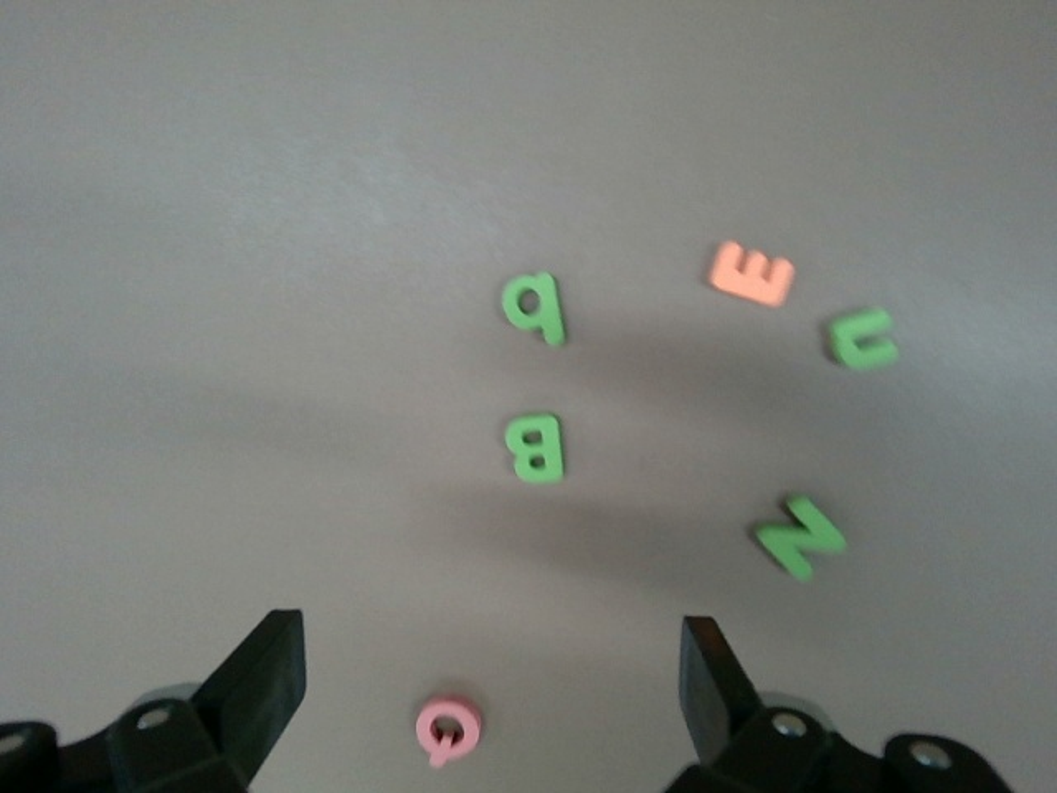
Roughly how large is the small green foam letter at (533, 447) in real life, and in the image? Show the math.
Physical size: about 3.2 cm
Endpoints: (531, 414), (536, 482)
Size in the image = sqrt((536 - 531)^2 + (482 - 414)^2) = 68 px
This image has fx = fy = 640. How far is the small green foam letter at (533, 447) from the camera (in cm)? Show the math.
Depth = focal length * physical size / size in the image = 640 * 3.2 / 68 = 30.1 cm
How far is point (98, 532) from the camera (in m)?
0.324
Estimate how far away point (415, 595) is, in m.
0.323
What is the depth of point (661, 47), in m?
0.273
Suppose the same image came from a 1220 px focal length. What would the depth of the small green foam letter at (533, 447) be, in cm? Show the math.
Depth = focal length * physical size / size in the image = 1220 * 3.2 / 68 = 57.4 cm
